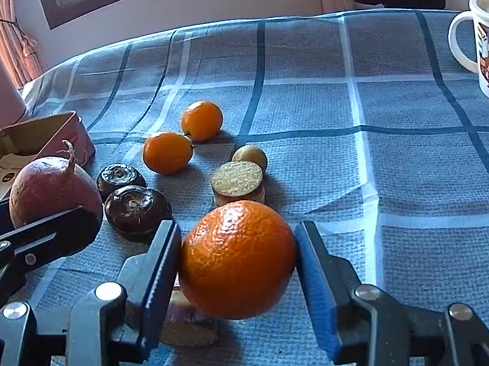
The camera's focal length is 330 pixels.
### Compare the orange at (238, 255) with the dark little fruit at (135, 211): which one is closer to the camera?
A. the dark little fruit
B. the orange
B

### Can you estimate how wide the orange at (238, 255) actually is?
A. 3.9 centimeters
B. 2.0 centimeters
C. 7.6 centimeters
A

